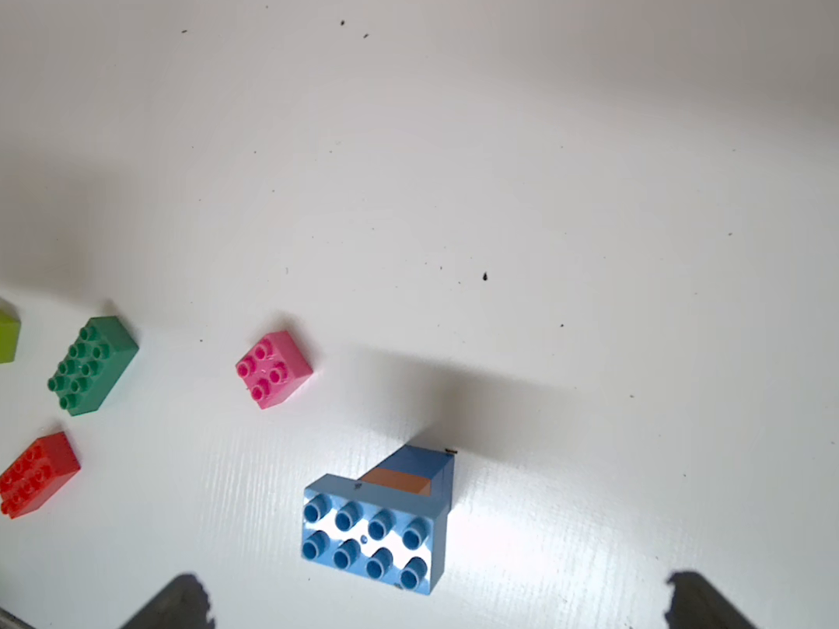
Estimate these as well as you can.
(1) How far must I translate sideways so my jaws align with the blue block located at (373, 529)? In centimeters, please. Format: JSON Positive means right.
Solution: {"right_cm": -2.3}
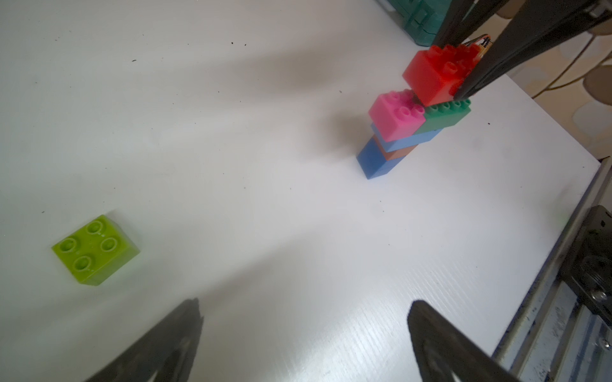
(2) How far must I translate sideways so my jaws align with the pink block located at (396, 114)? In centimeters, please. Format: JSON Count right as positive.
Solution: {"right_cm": 7.3}
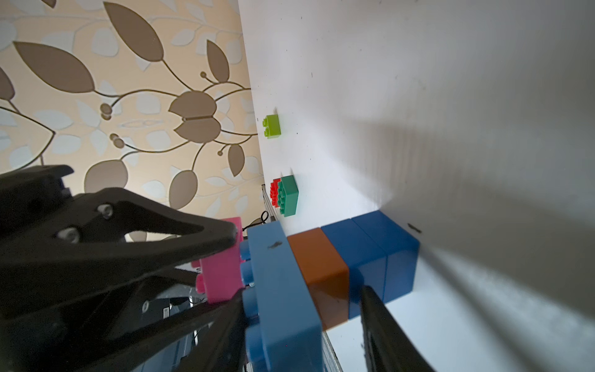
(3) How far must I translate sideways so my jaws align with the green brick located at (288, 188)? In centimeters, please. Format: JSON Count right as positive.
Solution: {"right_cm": -1.8}
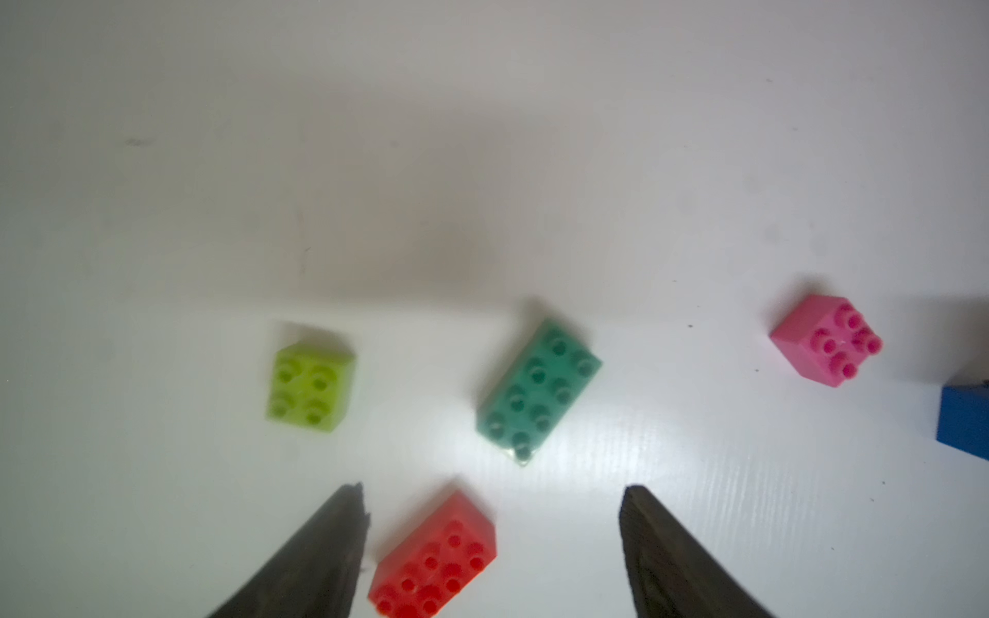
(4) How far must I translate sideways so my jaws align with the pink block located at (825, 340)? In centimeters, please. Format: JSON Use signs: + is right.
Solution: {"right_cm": 16.4}
